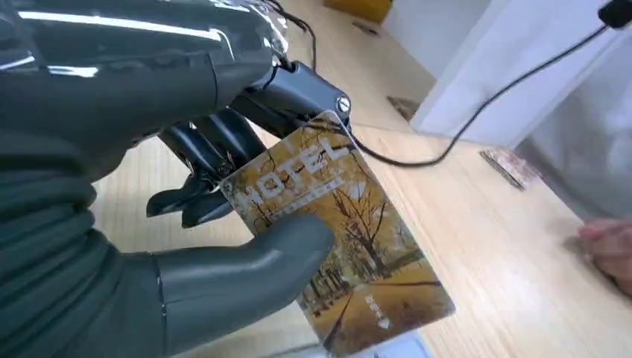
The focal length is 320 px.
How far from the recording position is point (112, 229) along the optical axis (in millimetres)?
160

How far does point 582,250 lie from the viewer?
0.350 m
